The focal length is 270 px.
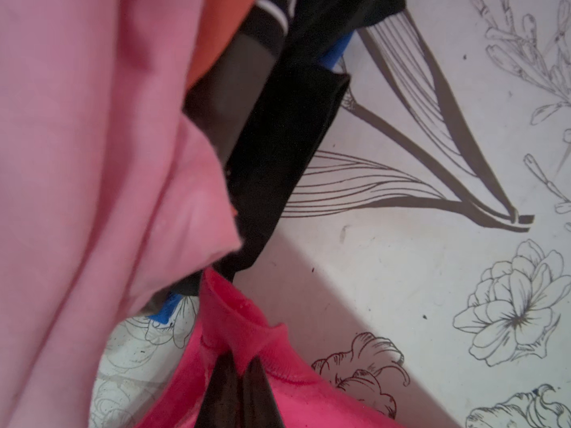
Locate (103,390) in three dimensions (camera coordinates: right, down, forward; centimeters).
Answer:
(-9.4, 8.6, 12.6)

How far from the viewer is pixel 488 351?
163mm

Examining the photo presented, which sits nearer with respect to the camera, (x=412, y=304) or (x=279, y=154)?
(x=279, y=154)

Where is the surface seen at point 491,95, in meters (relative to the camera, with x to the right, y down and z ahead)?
(0.099, -0.054, 0.152)

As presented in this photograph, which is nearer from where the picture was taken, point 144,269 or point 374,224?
point 144,269

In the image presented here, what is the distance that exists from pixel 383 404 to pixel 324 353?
0.043m

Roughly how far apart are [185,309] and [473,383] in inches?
6.24

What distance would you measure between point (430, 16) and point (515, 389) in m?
0.187

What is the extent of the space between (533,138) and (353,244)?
0.102 m

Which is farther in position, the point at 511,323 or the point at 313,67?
the point at 511,323

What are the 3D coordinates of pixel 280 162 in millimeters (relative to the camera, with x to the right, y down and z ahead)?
(-3, -19, 108)

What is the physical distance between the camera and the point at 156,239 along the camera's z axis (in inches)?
2.17

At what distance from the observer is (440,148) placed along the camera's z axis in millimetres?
149

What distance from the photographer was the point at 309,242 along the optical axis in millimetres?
140

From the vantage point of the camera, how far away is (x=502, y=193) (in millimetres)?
157

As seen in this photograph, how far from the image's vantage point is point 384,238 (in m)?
0.147

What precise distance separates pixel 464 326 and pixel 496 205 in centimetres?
6.1

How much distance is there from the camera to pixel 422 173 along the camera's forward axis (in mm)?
148

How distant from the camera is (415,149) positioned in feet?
0.482

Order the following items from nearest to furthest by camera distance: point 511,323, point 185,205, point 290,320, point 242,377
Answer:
point 185,205
point 242,377
point 290,320
point 511,323

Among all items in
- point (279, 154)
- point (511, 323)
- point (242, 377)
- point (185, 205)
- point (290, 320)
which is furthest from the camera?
point (511, 323)

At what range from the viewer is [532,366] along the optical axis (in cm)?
16.8

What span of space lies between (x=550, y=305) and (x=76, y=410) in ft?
0.715
